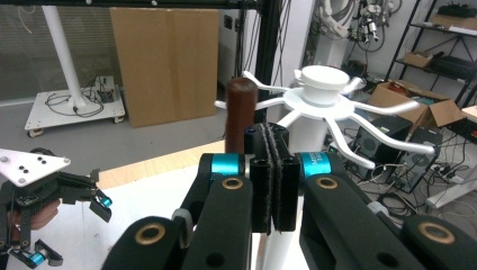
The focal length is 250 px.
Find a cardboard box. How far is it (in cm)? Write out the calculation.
Pixel: (165, 62)
Endpoints: (120, 67), (217, 67)
Apparent size = 217 − 120 = 97 px
Physical size ≈ 72.8 cm
Distance from the camera = focal length × physical size ÷ apparent size = 250 × 72.8 ÷ 97 = 187.6 cm
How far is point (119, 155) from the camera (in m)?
1.68
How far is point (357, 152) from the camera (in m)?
1.65
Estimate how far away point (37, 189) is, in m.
0.33
